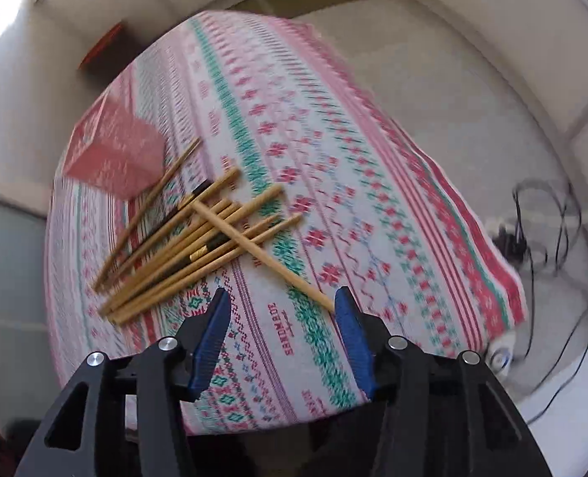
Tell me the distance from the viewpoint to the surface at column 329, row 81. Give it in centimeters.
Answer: 20.9 cm, roughly.
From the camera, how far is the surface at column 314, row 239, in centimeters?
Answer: Depth: 18.4 cm.
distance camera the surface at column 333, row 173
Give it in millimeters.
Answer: Around 189 mm.
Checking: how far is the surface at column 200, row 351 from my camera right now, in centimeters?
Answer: 7.5 cm or so.
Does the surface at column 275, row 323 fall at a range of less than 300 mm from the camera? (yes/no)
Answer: yes
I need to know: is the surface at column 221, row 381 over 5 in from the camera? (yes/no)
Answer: yes
